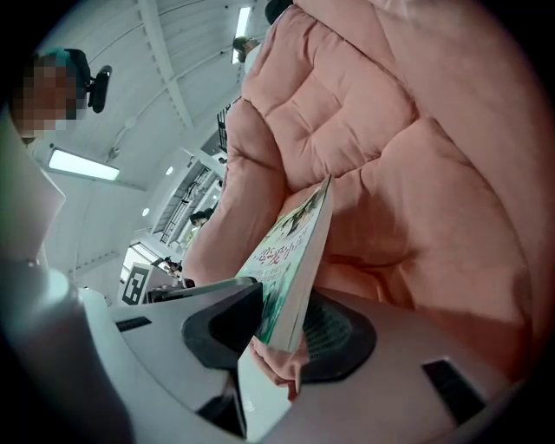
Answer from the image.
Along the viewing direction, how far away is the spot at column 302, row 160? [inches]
12.8 in

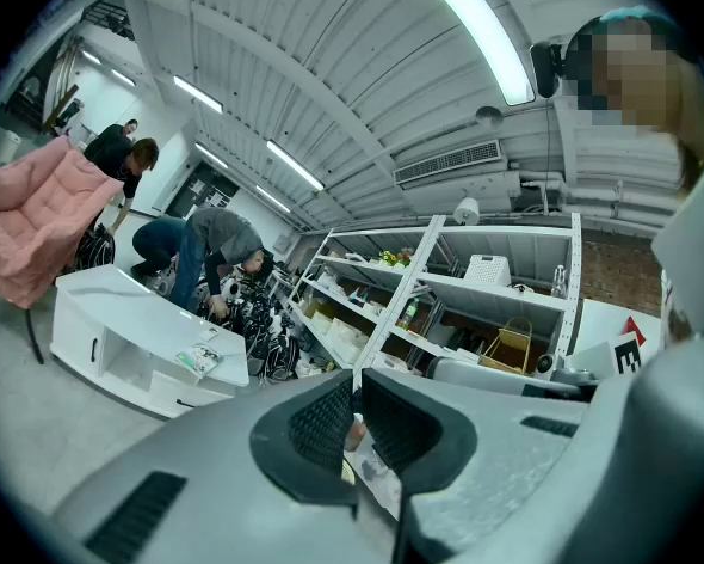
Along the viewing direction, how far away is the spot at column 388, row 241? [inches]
80.5 in

